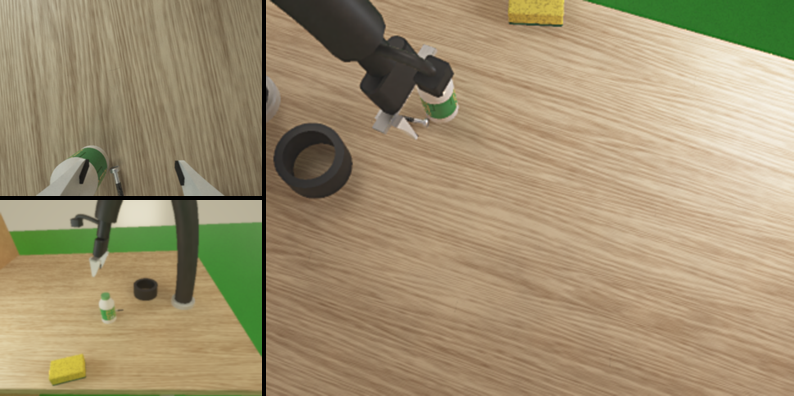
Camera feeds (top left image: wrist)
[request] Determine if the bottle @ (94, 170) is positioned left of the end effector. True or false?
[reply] True
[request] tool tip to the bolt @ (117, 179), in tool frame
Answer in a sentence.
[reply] I'd say 21 mm left, 101 mm down and 118 mm forward.
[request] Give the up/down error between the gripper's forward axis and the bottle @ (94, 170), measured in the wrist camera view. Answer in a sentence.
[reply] It's 56 mm down.
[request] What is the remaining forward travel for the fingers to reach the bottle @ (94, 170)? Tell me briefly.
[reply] Roughly 73 mm ahead of the tips.
